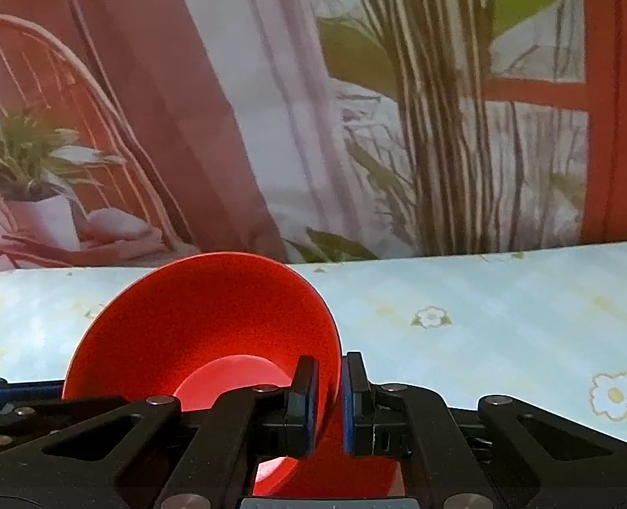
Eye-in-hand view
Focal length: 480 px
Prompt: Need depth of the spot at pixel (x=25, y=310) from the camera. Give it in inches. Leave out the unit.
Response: 18

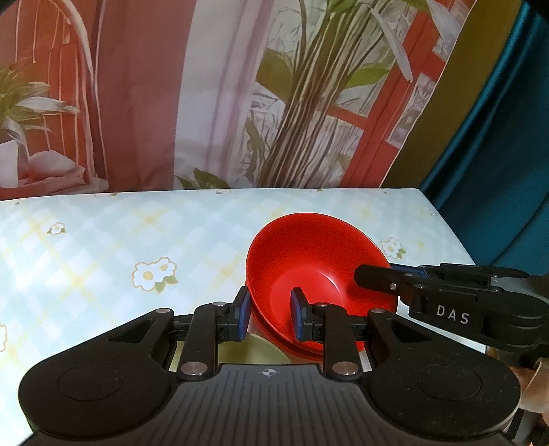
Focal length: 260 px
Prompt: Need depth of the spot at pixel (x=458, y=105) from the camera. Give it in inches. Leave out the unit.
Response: 16

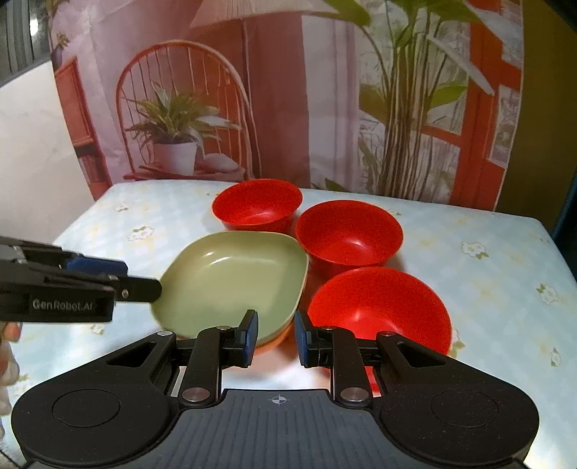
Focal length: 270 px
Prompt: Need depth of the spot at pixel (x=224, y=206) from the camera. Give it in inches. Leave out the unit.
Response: 14

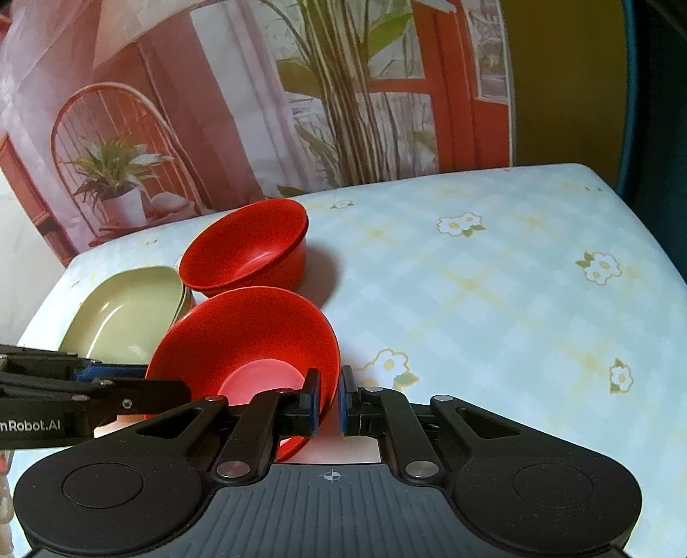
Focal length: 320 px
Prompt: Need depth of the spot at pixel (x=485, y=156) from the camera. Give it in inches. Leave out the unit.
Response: 14

